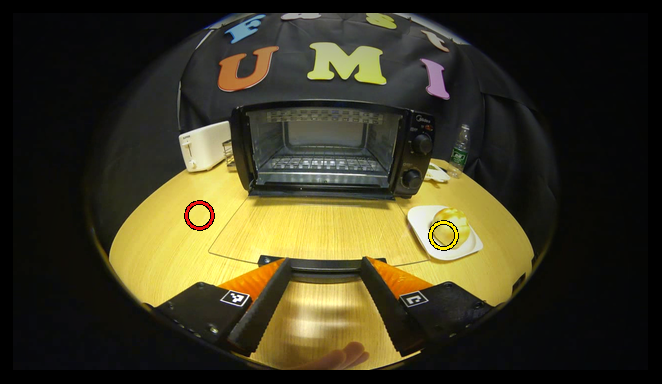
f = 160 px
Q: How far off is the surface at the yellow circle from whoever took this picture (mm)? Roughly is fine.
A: 178
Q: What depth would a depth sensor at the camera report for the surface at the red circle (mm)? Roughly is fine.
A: 222
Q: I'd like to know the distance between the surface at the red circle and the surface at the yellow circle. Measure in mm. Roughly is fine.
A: 412
